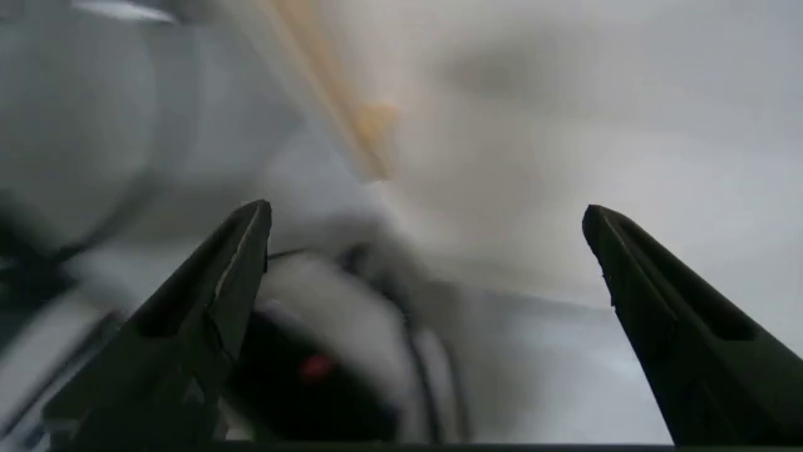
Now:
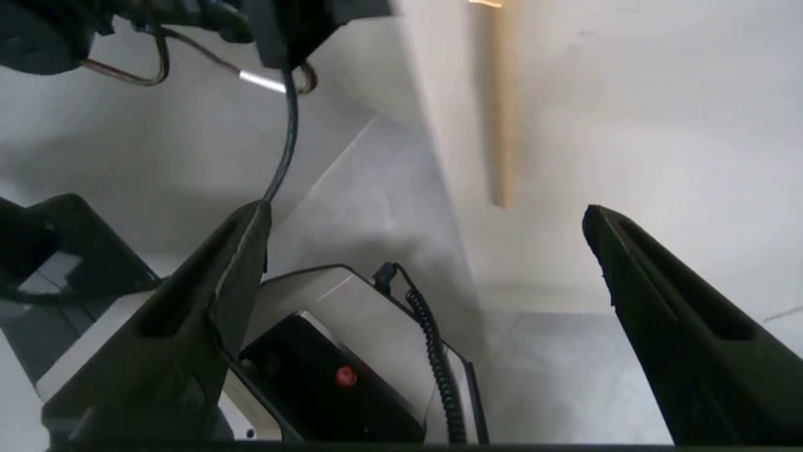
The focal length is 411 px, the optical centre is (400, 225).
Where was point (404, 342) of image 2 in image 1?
[376, 325]
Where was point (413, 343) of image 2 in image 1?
[383, 327]
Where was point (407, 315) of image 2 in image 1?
[380, 296]
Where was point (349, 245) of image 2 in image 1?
[319, 223]
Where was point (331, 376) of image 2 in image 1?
[300, 364]
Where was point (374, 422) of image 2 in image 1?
[346, 409]
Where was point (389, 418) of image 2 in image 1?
[361, 404]
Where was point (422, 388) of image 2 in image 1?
[394, 372]
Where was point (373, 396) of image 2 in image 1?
[344, 382]
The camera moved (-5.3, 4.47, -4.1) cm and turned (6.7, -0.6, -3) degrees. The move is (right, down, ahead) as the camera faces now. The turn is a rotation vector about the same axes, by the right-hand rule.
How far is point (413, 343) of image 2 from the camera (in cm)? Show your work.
In image 1: (383, 327)
Lens distortion: small
Corrected for the turn = (383, 327) rotated by (-6.7, 0.6, 3) degrees = (380, 379)
Disparity in y = 379 − 343 = 36 px
Pixels from centre = 379 − 225 = 154 px
Depth = (focal length × move down − pixels from centre × move ahead) / disparity = (411 × 4.47 − 154 × (-4.1)) / 36 = (1837.17 − (-631.4)) / 36 = 2468.57 / 36 = 68.6 cm
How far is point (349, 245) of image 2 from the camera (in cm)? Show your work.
In image 1: (319, 223)
Lens distortion: small
Corrected for the turn = (319, 223) rotated by (-6.7, 0.6, 3) degrees = (322, 267)
Disparity in x = 322 − 349 = -27 px
Pixels from centre = 322 − 400 = -78 px
Depth = (focal length × move right − pixels from centre × move ahead) / disparity = (411 × (-5.3) − (-78) × (-4.1)) / (-27) = (-2178.3 − 319.8) / (-27) = -2498.1 / (-27) = 92.5 cm
